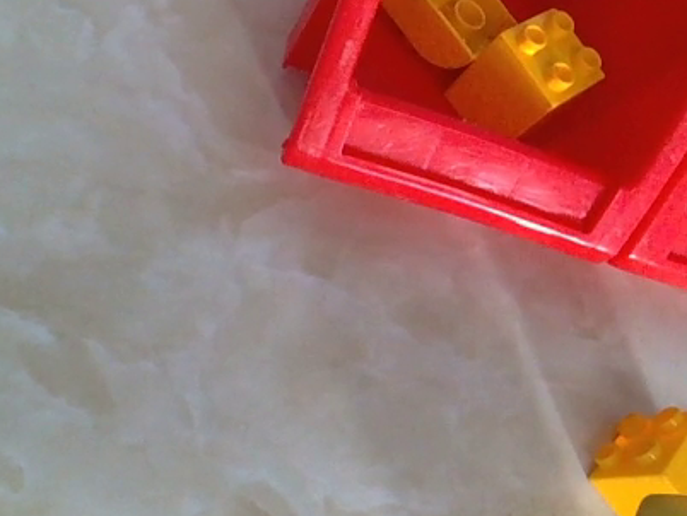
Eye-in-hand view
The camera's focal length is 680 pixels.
> Say which is more distant from the camera: the loose yellow plastic brick at (682, 463) or pixel (146, 484).
loose yellow plastic brick at (682, 463)
> The pale marbled table at (11, 207): more than 28 centimetres from the lens or not?
no
> In the actual world, the loose yellow plastic brick at (682, 463) is how far from pixel (93, 248) (cm)? Number only.
19.3
> Next: pixel (636, 380) or pixel (193, 130), which is closer to the camera?
pixel (193, 130)
> Please give distance of pixel (388, 185) from the pale marbled table at (11, 207). I need it in cm. Number only.
11.2
> Distance from camera to pixel (388, 185): does it exceed 40 centimetres?
no
